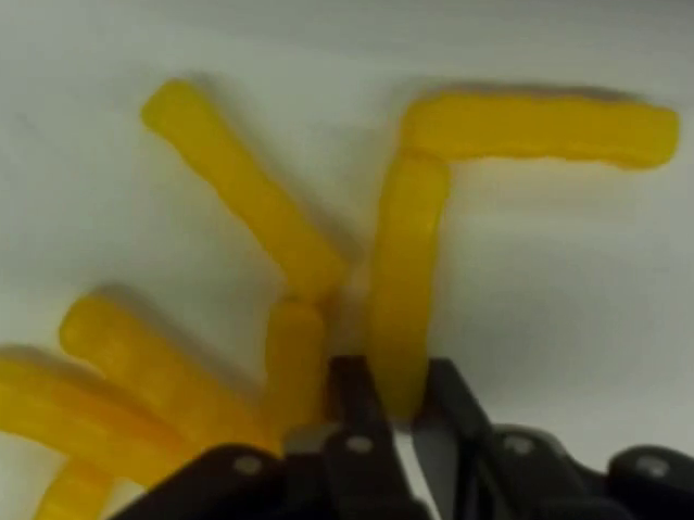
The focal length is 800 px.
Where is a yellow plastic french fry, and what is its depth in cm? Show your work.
Location: (35, 402)
Edge pixels: (64, 453), (91, 384)
Size in the image = sqrt((91 - 64)^2 + (453 - 384)^2) = 74 px
Actual size ≈ 1.6 cm
Depth = focal length * actual size / size in the image = 800 * 1.6 / 74 = 17.3 cm
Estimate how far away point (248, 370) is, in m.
0.177
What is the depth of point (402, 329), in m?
0.163
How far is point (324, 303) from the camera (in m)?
0.168
